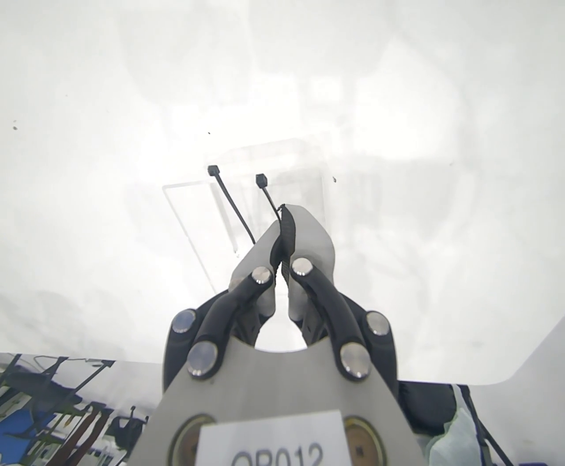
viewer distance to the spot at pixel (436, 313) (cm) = 19.1
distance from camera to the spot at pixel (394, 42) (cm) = 9.8
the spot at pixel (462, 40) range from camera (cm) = 9.5
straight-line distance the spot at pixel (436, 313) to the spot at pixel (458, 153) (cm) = 15.5
